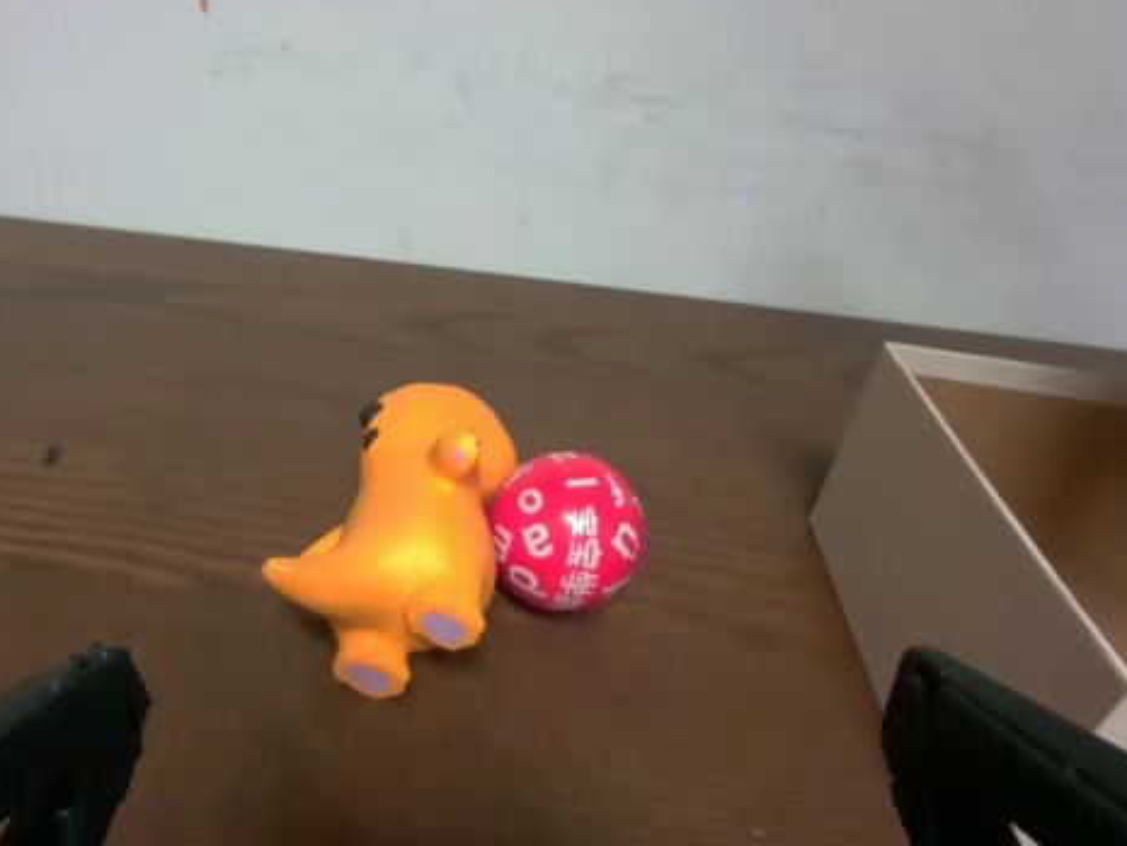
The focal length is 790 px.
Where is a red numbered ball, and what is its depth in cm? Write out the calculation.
Location: (568, 517)
Edge pixels: (555, 453), (581, 608)
Span in pixels = sqrt((581 - 555)^2 + (608 - 453)^2) = 157 px
True span: about 6.0 cm
Distance = focal length * true span / span in pixels = 790 * 6.0 / 157 = 30.2 cm
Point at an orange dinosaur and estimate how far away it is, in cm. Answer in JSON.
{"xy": [393, 575], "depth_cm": 25.3}
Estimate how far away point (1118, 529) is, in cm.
38.7
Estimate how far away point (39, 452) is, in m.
0.372
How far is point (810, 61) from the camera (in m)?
0.524
